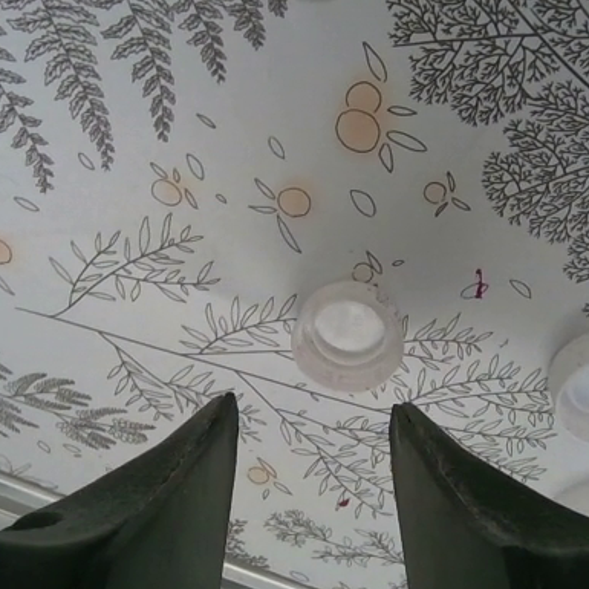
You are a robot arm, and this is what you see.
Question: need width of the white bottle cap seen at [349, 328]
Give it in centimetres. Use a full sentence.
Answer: A grasp on the white bottle cap seen at [349, 328] requires a jaw opening of about 3.1 centimeters.

